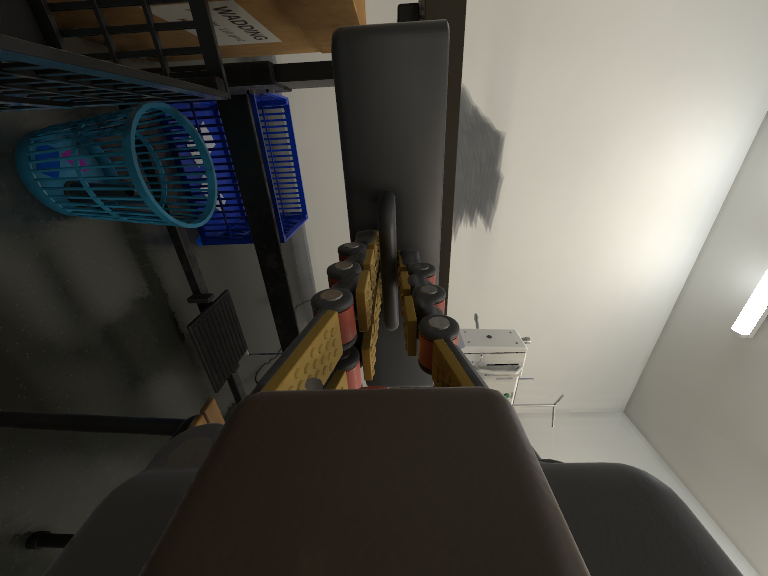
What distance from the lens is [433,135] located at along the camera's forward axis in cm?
16.4

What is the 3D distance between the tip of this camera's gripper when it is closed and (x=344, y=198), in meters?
1.77

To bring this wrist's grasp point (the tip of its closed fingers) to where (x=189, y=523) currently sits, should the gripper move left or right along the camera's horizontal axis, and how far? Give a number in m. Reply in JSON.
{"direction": "left", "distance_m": 0.017}

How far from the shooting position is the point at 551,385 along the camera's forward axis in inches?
99.49

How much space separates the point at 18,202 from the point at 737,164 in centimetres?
300.2

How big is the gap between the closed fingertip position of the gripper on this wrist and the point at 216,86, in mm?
416

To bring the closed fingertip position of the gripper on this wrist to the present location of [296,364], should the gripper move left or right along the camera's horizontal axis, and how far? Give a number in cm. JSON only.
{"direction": "left", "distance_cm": 2.5}

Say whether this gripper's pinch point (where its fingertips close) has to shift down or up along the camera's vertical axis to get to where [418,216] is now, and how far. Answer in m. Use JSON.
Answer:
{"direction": "up", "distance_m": 0.038}

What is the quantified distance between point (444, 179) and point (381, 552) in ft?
1.23

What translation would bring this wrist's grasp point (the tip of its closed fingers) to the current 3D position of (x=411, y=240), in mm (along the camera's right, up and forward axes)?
(15, 24, 24)

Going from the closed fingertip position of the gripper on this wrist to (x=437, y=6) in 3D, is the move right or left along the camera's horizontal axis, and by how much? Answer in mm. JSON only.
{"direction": "right", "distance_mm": 49}

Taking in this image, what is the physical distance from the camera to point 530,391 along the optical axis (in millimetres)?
2565

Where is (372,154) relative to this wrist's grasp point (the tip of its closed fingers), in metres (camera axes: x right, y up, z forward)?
(-0.009, 0.070, 0.000)

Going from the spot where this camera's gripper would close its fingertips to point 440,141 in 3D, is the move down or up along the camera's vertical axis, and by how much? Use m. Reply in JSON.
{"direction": "up", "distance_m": 0.076}

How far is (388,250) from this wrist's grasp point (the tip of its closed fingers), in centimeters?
1.5

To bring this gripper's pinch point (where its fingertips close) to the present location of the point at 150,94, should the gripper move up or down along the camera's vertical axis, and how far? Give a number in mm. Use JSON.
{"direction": "up", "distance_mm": 238}

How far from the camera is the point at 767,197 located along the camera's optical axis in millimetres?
1584

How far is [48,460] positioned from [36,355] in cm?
20.8

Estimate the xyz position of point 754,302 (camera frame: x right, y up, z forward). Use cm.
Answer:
(202.1, -7.9, 160.2)

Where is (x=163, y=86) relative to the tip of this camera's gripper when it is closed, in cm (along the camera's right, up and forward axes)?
(-23.3, 20.3, 13.7)
